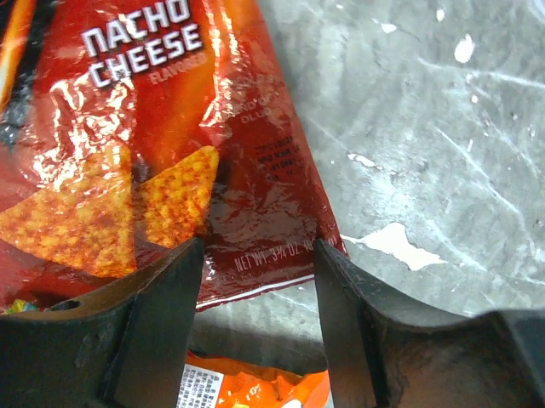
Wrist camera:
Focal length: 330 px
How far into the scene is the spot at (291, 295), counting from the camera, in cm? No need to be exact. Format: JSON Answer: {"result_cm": 16}
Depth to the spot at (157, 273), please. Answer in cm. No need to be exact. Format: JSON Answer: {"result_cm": 10}
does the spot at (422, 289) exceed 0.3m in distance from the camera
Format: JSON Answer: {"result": false}
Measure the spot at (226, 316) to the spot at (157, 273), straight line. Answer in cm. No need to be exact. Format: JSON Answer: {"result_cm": 8}
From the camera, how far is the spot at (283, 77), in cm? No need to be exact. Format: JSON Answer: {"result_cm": 12}
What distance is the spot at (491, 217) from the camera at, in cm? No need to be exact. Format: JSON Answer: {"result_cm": 14}
